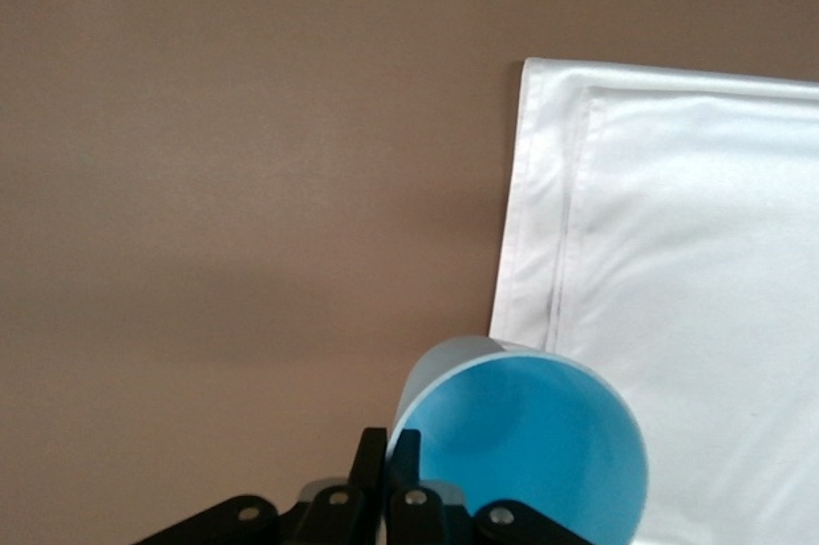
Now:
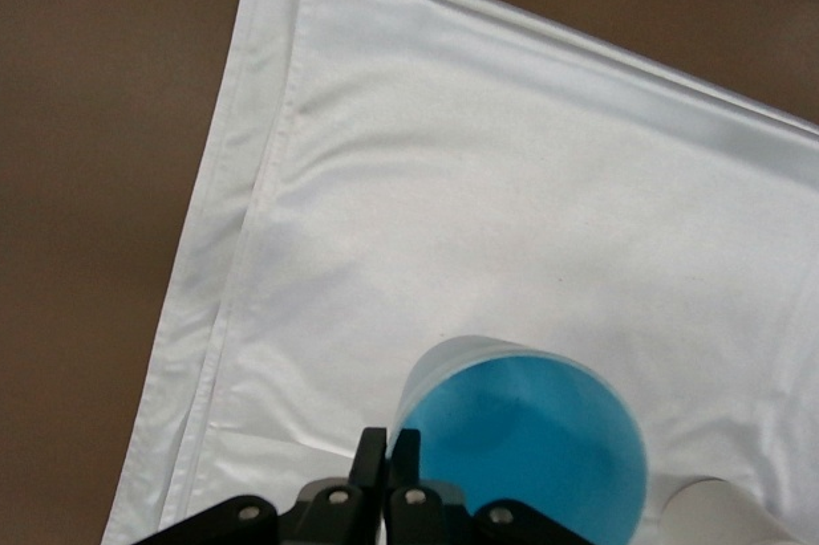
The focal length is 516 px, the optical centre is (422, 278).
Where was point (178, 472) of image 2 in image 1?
out of view
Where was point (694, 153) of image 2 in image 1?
out of view
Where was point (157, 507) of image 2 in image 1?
out of view
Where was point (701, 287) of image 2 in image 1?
out of view
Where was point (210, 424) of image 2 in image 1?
out of view
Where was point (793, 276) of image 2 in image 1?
out of view
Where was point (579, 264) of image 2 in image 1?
out of view
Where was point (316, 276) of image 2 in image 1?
[621, 384]
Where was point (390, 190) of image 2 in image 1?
[684, 286]
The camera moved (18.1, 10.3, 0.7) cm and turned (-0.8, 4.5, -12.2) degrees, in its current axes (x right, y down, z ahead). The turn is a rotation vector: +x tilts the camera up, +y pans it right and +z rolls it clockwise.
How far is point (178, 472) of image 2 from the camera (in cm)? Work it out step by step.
In image 1: out of view, so can't triangulate
Depth ≈ 41.9 cm
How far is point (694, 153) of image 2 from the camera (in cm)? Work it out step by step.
In image 1: out of view, so can't triangulate
Depth ≈ 38.9 cm
